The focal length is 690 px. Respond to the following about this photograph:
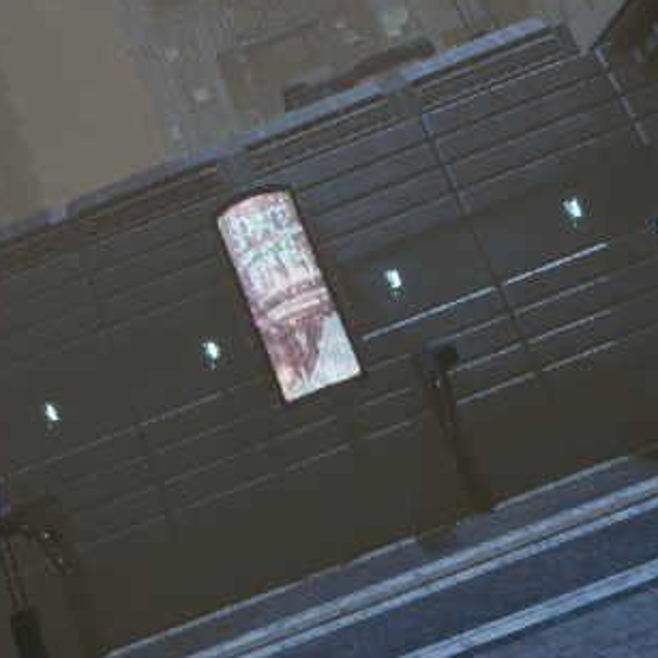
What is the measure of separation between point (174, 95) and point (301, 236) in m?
20.0

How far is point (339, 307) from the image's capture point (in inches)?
834

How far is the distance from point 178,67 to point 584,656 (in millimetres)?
35597

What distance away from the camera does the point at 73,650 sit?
801 inches

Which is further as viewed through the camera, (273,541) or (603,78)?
(603,78)

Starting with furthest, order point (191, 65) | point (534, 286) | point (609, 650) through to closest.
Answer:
point (191, 65) → point (534, 286) → point (609, 650)

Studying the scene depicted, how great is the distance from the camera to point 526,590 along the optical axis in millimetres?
13375

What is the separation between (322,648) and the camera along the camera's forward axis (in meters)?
14.1

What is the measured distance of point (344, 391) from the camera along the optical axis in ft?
69.9

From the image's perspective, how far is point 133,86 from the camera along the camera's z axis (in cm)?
7039

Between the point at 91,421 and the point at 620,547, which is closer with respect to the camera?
the point at 620,547

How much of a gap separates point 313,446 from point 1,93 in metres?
39.8

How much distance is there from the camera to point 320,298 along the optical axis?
71.6 ft

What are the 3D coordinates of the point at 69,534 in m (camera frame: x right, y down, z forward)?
(-7.82, 6.09, 20.14)

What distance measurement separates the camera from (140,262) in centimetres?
2157

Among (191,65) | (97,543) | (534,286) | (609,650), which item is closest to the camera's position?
(609,650)

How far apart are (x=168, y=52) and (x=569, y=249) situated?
86.1 ft

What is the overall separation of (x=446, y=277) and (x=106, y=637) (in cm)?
1503

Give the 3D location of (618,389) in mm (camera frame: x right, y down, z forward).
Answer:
(8459, 1684, 21784)

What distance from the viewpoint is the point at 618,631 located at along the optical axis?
10.5 m

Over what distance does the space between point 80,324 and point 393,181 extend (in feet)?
36.3

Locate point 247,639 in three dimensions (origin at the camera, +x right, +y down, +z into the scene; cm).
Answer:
(-202, 727, 1659)

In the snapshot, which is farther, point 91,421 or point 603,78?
point 603,78
